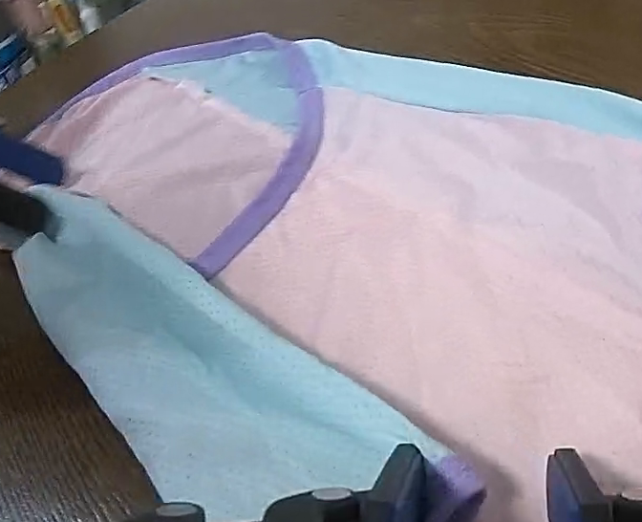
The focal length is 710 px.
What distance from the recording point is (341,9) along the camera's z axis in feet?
1.47

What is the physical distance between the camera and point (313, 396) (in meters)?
0.20

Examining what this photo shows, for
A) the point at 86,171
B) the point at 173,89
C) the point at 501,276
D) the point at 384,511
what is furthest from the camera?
the point at 173,89

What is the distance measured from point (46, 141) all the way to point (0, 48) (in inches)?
97.48

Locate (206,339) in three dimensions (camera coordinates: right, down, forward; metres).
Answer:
(-0.038, 0.025, 0.233)

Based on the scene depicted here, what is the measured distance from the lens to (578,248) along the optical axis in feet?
0.70

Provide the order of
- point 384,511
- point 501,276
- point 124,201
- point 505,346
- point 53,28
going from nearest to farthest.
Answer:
point 384,511 < point 505,346 < point 501,276 < point 124,201 < point 53,28

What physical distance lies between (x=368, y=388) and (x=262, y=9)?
0.37m

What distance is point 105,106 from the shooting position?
0.45m

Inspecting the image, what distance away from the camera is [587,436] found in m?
0.17

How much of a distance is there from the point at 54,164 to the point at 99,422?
18.3cm

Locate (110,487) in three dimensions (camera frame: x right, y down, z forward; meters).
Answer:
(-0.070, 0.070, 0.215)

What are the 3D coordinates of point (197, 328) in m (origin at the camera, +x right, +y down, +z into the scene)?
(-0.042, 0.022, 0.238)

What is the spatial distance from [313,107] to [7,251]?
0.18 metres

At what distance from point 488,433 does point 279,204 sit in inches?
5.56

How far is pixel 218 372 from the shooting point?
0.747 ft

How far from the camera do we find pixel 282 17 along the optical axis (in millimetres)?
468

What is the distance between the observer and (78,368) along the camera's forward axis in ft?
0.85

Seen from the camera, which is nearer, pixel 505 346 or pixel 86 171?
pixel 505 346

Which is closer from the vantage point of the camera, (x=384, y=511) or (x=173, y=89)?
(x=384, y=511)

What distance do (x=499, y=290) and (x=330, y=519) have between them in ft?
0.45

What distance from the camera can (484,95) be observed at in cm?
30.3

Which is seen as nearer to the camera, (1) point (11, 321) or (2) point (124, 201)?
(1) point (11, 321)
